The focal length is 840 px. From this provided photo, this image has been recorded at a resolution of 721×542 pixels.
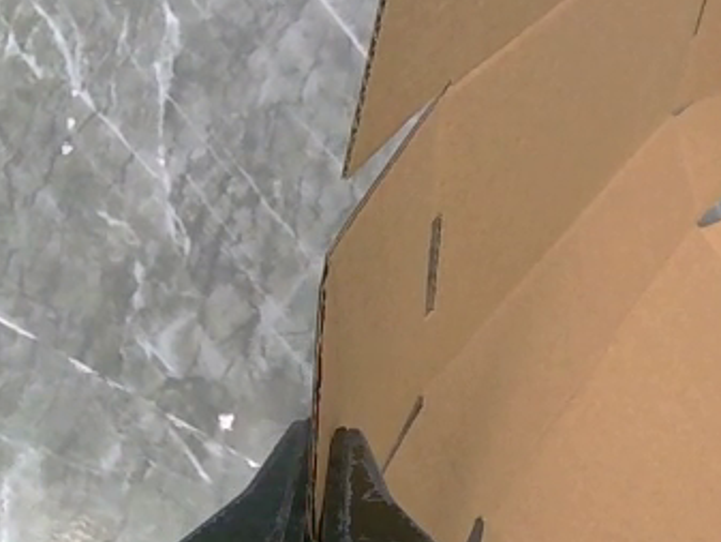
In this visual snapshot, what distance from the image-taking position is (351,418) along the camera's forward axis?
0.526ft

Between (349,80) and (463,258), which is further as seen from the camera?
(349,80)

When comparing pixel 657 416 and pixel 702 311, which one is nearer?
pixel 657 416

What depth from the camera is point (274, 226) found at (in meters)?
0.335

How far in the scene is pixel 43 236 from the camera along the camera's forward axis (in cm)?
31.6

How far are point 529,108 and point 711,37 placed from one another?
15.4 centimetres

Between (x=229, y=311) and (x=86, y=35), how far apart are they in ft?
0.412

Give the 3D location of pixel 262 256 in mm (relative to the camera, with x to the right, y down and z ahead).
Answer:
(-38, -5, 330)

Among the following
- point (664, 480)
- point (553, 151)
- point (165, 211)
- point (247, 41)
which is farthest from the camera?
point (247, 41)

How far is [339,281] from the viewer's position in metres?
0.138

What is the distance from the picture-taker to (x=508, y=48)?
179 millimetres

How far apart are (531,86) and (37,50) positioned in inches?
8.61

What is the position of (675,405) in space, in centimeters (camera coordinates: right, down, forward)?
(12.1, 5.2, 31.8)

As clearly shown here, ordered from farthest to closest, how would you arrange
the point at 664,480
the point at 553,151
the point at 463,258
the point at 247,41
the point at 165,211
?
the point at 247,41
the point at 165,211
the point at 664,480
the point at 553,151
the point at 463,258

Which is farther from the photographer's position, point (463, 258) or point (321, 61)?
point (321, 61)

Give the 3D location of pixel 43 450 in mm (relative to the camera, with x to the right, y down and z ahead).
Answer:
(-113, 64, 294)

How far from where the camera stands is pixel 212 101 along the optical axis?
1.130 feet

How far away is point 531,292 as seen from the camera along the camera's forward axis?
270 mm

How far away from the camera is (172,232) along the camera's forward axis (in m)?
0.326

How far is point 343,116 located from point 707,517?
0.215 m

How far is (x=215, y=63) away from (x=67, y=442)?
0.161m

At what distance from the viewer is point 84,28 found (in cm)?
34.2
